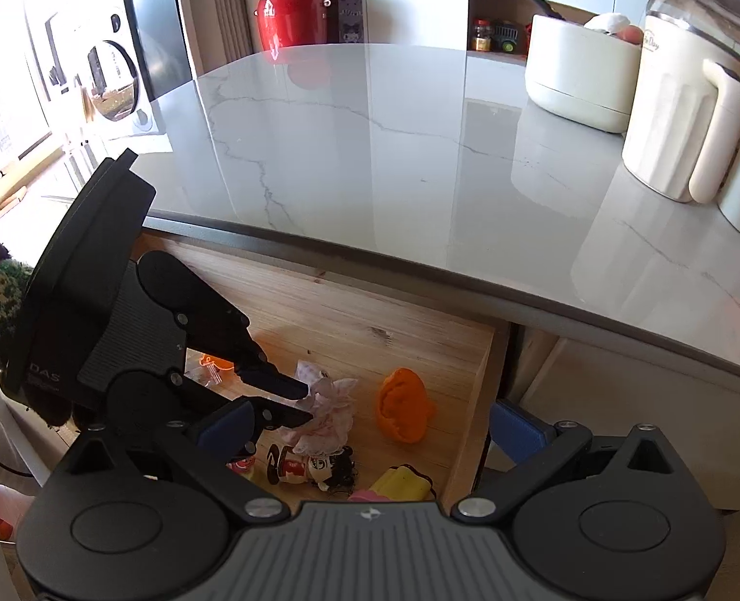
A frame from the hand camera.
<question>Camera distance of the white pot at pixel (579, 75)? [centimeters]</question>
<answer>25.8</answer>
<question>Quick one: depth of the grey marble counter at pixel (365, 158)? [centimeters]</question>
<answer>24.2</answer>
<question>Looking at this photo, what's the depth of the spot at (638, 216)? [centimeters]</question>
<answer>19.6</answer>
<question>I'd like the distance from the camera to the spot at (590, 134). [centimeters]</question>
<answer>28.8</answer>
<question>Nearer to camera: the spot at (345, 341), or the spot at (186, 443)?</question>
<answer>spot at (186, 443)</answer>
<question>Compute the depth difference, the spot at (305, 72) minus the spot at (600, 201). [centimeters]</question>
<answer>24.3</answer>
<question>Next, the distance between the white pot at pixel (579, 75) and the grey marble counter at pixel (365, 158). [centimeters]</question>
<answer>24.2</answer>
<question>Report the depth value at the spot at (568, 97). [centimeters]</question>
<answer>28.3</answer>
